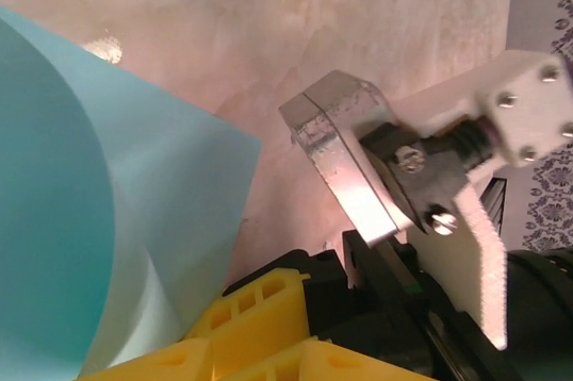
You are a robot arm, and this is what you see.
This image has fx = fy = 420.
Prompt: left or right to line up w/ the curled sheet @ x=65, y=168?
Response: left

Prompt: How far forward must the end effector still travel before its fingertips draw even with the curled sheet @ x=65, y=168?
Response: 0.038 metres

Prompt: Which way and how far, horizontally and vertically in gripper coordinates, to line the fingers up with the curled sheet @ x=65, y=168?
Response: left: 0.053 metres; up: 0.031 metres

